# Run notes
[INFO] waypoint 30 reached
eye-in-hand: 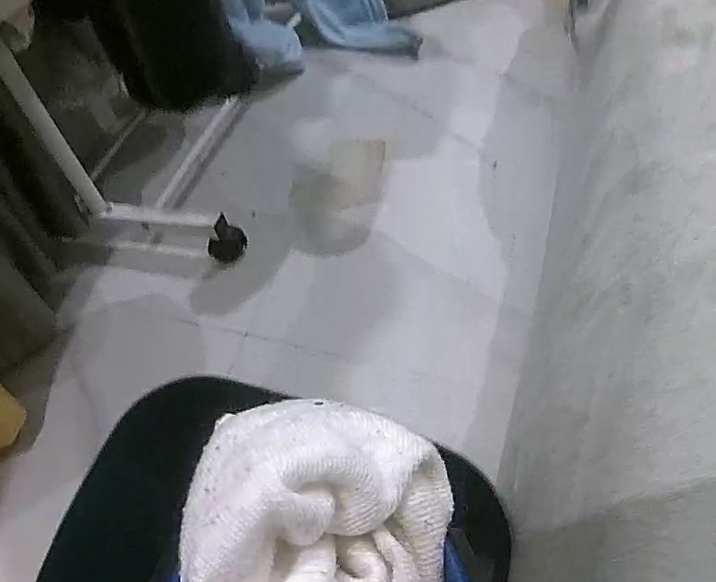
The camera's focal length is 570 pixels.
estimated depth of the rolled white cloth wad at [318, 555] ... 93 millimetres
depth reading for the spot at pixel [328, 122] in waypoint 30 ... 868 millimetres
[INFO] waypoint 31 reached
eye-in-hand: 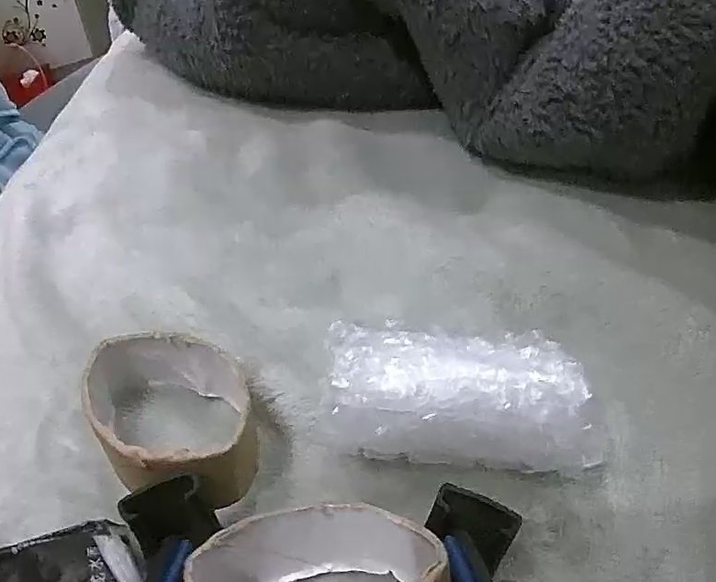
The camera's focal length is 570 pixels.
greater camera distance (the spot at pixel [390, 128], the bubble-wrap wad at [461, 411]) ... the spot at pixel [390, 128]
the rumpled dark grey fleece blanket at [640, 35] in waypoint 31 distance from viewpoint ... 170 millimetres
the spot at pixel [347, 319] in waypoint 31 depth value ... 177 millimetres
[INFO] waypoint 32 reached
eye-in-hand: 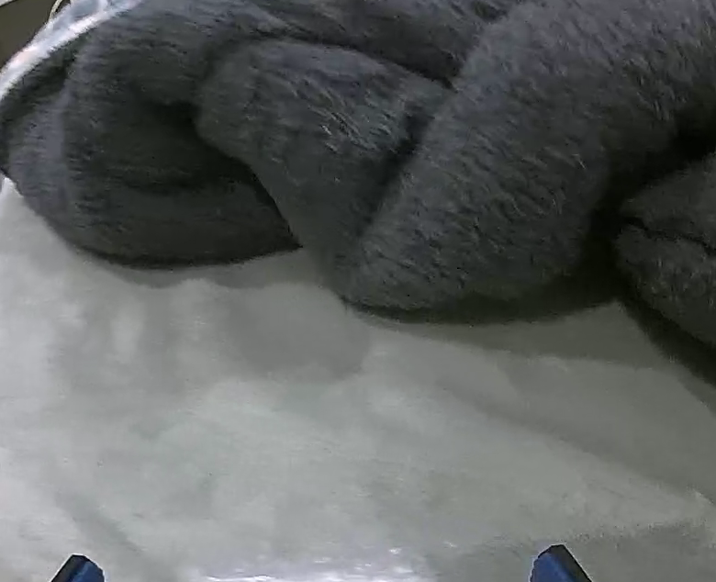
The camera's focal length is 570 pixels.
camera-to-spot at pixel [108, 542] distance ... 157 millimetres
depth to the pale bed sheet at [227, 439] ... 188 millimetres
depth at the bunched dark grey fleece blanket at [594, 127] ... 157 millimetres
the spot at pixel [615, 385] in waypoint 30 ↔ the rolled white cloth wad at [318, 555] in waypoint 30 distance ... 112 millimetres
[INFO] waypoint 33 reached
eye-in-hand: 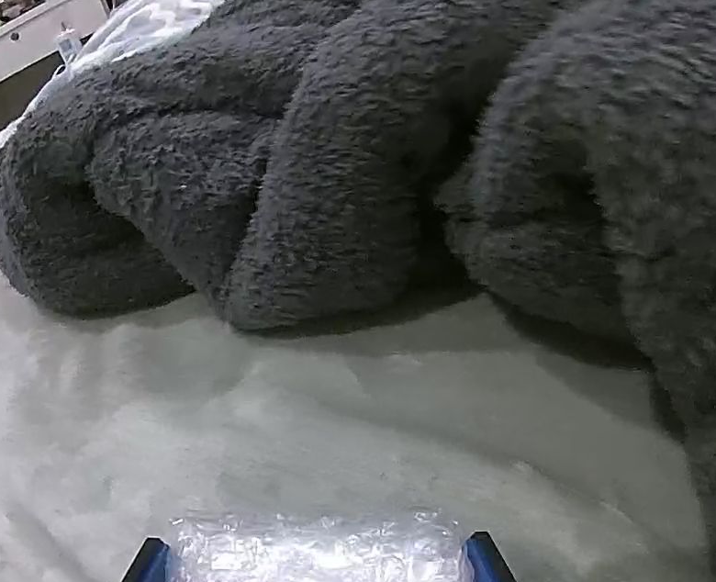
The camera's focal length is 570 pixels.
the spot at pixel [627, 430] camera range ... 179 millimetres
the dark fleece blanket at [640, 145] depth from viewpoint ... 100 millimetres
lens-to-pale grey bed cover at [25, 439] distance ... 239 millimetres
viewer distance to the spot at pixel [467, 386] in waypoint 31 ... 123 millimetres
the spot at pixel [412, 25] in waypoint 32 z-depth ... 232 millimetres
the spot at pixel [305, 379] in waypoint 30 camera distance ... 606 millimetres
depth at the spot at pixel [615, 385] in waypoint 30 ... 160 millimetres
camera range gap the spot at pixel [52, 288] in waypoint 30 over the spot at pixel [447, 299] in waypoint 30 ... 97 millimetres
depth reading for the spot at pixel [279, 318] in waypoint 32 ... 235 millimetres
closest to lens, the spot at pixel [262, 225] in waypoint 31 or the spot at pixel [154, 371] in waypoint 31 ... the spot at pixel [154, 371] in waypoint 31
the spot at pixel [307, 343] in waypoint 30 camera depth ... 632 millimetres
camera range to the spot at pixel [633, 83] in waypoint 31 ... 182 millimetres
